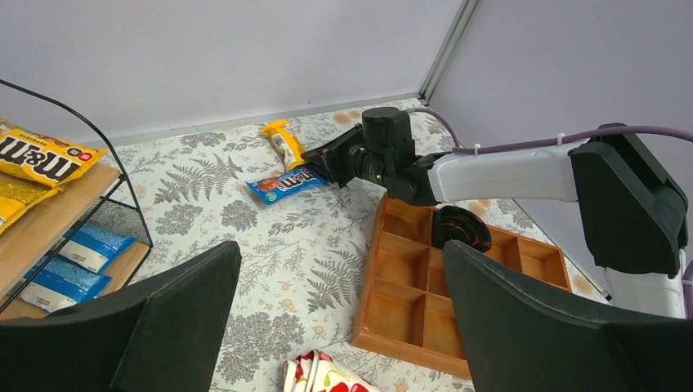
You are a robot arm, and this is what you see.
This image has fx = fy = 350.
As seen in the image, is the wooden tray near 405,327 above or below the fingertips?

below

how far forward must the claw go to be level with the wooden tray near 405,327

10.8 centimetres

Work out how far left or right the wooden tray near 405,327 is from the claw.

right: 8.7 centimetres

